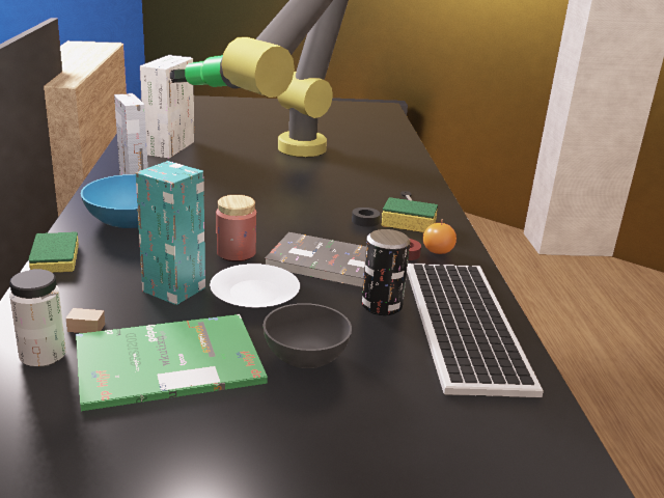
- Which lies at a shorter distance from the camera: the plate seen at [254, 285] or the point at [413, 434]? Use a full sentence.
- Checking the plate seen at [254, 285] against the point at [413, 434], the one with less depth is the point at [413, 434].
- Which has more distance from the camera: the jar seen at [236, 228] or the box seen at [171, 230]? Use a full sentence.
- Between the box seen at [171, 230] and the jar seen at [236, 228], the one lying at greater depth is the jar.
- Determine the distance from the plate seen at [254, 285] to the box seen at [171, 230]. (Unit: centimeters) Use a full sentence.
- The Euclidean distance from the plate seen at [254, 285] to the box seen at [171, 230] measures 18.5 centimeters.
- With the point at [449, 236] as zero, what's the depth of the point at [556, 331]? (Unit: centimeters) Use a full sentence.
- The additional distance from the camera to the point at [556, 331], beyond the point at [449, 236], is 142.9 centimeters.
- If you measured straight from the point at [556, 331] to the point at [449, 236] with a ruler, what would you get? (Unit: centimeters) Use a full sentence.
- The point at [556, 331] and the point at [449, 236] sit about 159.7 centimeters from each other.
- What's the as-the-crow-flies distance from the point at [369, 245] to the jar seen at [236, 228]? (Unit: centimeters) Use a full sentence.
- The segment joining the point at [369, 245] and the jar seen at [236, 228] has a length of 26.2 centimeters.
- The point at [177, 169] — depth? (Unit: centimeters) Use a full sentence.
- In this image, the depth of the point at [177, 169] is roughly 108.3 centimeters.
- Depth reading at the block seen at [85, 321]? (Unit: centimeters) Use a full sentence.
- The distance between the lens and the block seen at [85, 321] is 102.1 centimeters.
